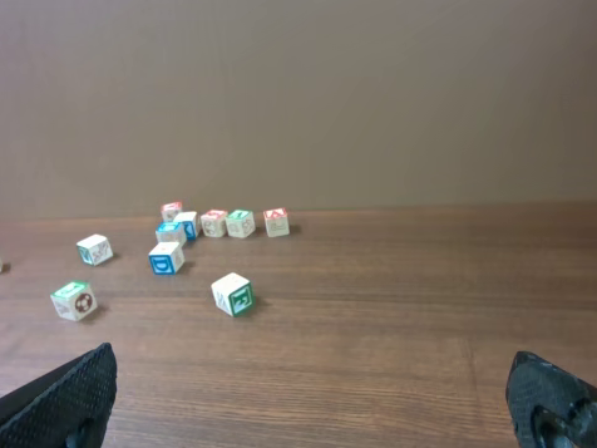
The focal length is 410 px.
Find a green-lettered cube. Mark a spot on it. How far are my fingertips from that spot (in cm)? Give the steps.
Where the fingertips would meet: at (311, 370), depth: about 9.5 cm
Green-lettered cube: at (233, 295), depth: about 41.3 cm
Ahead = object depth - fingertip depth = 41.3 - 9.5 = 31.8 cm
Right of the fingertips: about -7.9 cm
Down from the fingertips: about 4.1 cm
Distance = sqrt(ahead^2 + right^2 + down^2) = sqrt(31.8^2 + (-7.9)^2 + 4.1^2) = 33.0 cm
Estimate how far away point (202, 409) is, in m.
0.316
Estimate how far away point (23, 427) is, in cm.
6.6
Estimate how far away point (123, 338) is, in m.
0.407
